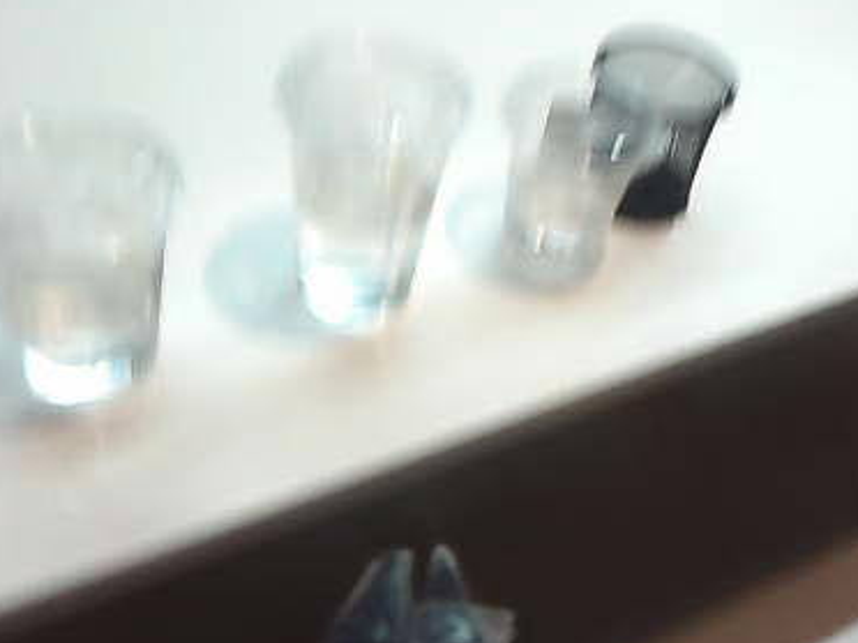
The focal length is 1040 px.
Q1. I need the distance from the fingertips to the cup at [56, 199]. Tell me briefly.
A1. That's about 402 mm.

